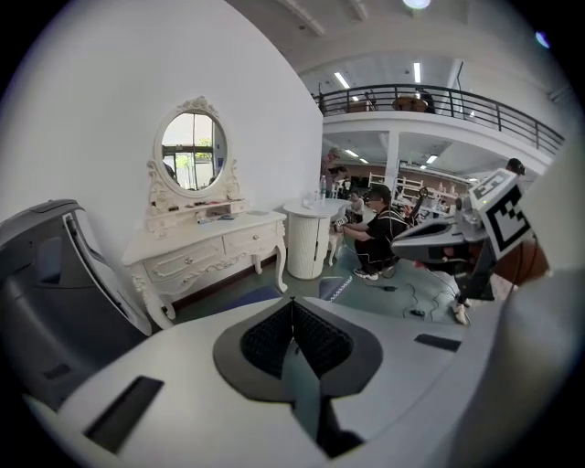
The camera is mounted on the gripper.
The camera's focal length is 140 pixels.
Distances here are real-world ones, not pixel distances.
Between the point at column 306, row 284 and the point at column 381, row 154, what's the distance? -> 242.6 inches.
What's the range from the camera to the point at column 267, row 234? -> 36.3 inches.
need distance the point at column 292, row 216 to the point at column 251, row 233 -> 21.1 inches.
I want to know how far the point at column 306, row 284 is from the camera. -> 54.0 inches.
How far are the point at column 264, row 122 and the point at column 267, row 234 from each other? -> 40.8 inches.
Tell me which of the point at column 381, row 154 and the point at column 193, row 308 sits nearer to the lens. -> The point at column 193, row 308.
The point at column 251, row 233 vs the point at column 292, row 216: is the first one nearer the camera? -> Yes.
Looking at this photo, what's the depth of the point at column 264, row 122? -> 41.8 inches.
